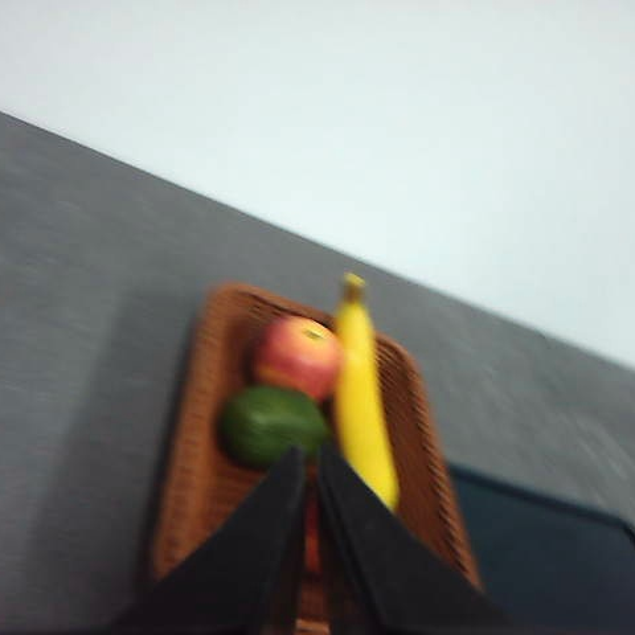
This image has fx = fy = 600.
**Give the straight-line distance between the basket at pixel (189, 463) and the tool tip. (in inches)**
9.1in

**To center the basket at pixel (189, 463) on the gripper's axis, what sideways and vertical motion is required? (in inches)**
2.7in left / 4.9in down

